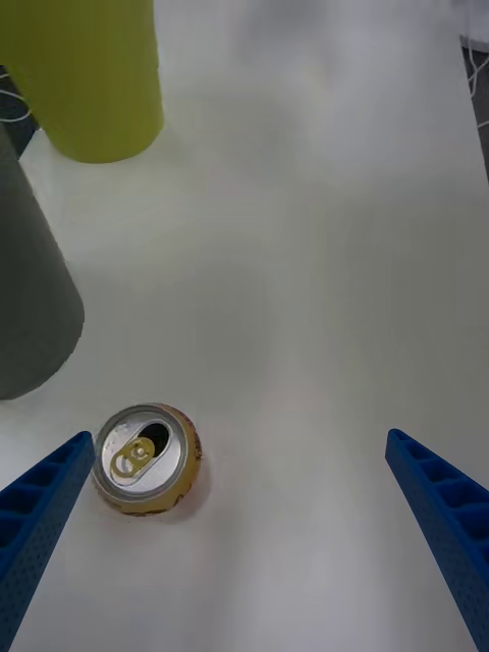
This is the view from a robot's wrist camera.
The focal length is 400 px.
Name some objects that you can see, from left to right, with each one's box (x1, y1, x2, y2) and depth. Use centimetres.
- yellow-green cylinder: [0, 0, 163, 163]; 40.8 cm
- gray cylinder: [0, 125, 85, 399]; 31.8 cm
- gold soda can: [92, 403, 202, 515]; 22.2 cm
- white cable: [466, 0, 479, 98]; 67.2 cm

